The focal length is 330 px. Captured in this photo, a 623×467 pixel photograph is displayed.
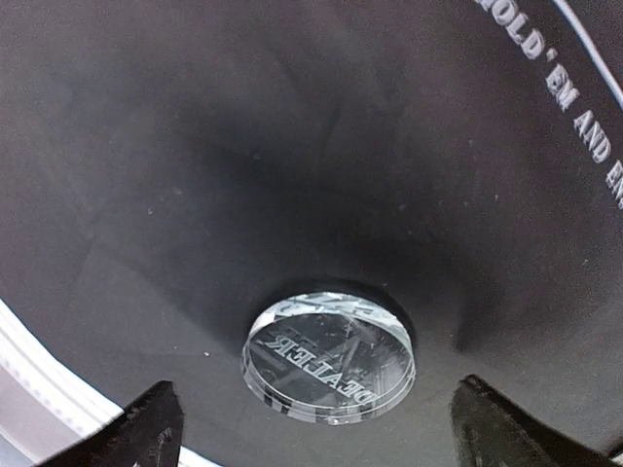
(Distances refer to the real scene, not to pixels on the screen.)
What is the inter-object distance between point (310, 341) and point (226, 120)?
7.3 centimetres

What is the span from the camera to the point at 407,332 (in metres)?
0.10

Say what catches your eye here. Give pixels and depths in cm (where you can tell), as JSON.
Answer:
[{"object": "black mat", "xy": [244, 146], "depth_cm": 8.3}, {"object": "round clear button marked DEALER", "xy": [328, 365]}]

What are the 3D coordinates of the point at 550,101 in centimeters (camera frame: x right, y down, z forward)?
(6.3, -3.5, 6.8)

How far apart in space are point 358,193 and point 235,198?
3.4 centimetres

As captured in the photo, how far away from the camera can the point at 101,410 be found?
159 millimetres

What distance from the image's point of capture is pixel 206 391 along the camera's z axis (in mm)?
129

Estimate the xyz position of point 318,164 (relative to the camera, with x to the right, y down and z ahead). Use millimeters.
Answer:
(1, -17, 84)

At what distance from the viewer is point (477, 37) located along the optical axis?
2.55 inches

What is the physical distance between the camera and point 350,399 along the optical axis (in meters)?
0.12

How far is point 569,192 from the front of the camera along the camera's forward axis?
3.04 inches

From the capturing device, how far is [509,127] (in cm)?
7.3

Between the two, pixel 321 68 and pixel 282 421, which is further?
pixel 282 421

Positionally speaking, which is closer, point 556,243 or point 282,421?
point 556,243

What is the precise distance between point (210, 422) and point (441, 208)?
14.4 cm

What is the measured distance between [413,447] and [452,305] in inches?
3.56

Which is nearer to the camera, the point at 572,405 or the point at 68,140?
the point at 68,140

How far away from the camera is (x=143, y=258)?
102 millimetres
